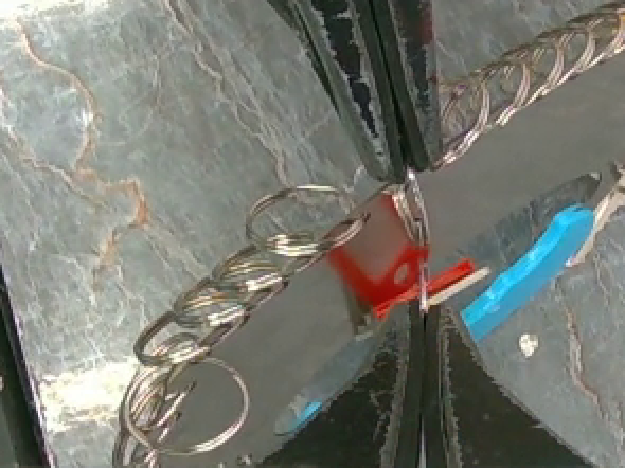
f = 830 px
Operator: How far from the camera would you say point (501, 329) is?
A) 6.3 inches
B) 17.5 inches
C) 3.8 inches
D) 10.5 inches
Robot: D) 10.5 inches
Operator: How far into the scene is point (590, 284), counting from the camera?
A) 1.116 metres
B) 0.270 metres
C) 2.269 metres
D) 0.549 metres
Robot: B) 0.270 metres
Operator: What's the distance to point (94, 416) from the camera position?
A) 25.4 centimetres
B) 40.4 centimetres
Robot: A) 25.4 centimetres
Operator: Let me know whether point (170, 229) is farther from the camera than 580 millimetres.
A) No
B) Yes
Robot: A) No
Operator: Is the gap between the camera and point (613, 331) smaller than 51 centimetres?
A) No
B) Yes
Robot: B) Yes
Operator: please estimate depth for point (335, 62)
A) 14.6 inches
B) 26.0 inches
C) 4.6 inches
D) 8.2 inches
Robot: C) 4.6 inches
